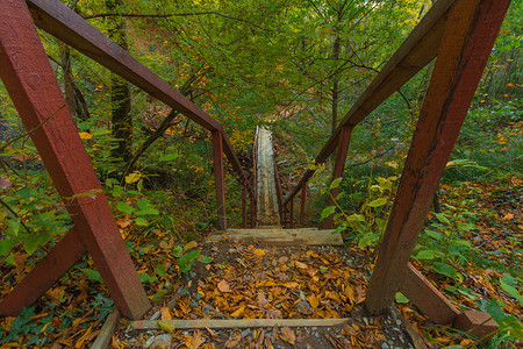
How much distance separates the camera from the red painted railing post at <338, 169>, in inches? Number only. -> 83
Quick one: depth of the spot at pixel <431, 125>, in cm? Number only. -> 103
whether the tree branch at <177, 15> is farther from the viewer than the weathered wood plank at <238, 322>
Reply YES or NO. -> YES
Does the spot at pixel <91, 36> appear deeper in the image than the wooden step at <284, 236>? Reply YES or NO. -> NO
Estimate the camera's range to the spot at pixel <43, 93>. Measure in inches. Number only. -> 38
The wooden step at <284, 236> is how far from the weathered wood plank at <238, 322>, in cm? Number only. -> 93
